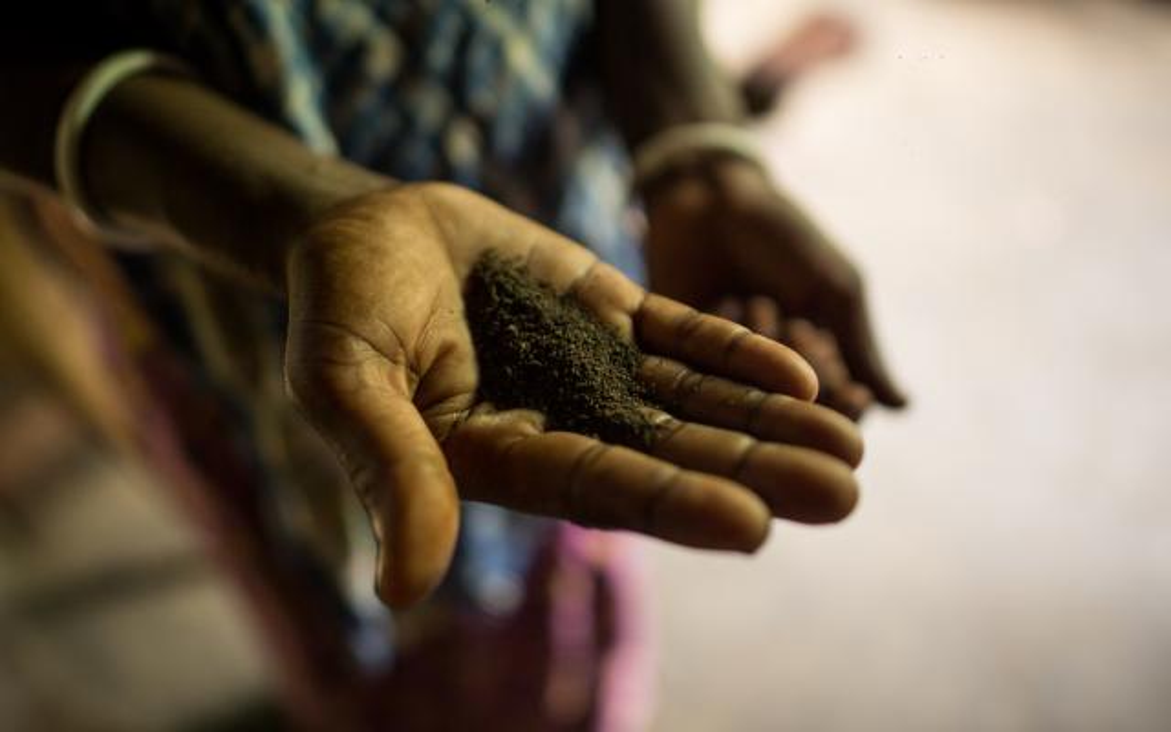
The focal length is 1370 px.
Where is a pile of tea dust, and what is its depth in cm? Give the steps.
Pixel: (553, 357)
Edges: (467, 280), (652, 441)
Size in the image = √((652 - 467)² + (441 - 280)²) = 245 px
Actual size ≈ 6.5 cm
Depth = focal length · actual size / size in the image = 1370 · 6.5 / 245 = 36.3 cm
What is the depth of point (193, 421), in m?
0.53
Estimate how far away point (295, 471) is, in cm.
51.0
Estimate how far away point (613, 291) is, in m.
0.37
